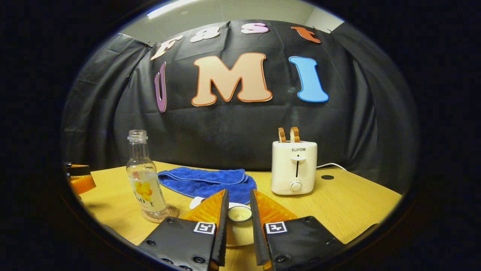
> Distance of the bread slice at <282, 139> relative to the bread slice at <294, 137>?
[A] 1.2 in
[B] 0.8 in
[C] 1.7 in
C
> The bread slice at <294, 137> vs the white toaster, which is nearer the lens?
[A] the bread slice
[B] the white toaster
B
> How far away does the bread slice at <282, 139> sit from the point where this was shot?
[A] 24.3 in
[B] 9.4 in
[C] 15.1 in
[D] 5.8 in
C
